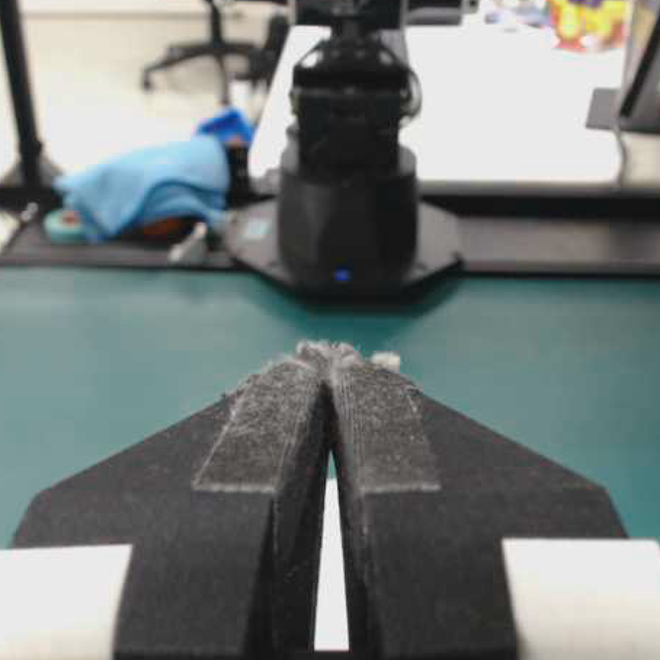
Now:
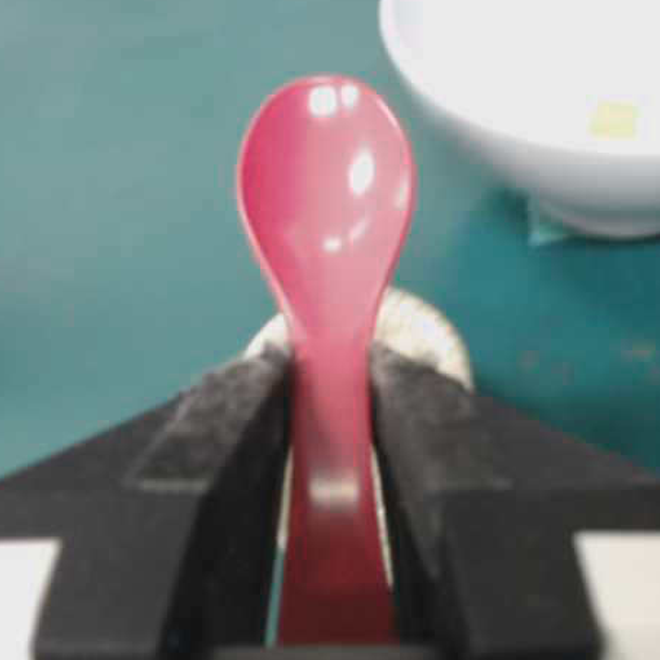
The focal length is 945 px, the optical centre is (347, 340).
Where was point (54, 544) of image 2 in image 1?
on the gripper
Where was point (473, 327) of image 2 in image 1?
out of view
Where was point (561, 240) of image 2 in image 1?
out of view
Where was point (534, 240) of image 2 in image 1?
out of view
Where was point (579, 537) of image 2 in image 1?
on the gripper
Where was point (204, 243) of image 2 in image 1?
out of view
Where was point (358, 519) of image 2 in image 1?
out of view
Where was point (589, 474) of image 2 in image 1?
on the gripper
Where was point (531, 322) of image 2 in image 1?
out of view
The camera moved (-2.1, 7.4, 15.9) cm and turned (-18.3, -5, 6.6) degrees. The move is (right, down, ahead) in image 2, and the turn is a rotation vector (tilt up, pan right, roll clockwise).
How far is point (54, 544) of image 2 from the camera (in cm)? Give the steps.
In image 1: it moves with the camera, so can't triangulate
Depth by eye ≈ 7.8 cm
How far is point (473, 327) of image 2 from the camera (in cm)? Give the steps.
In image 1: out of view, so can't triangulate
Depth by eye ≈ 28.0 cm
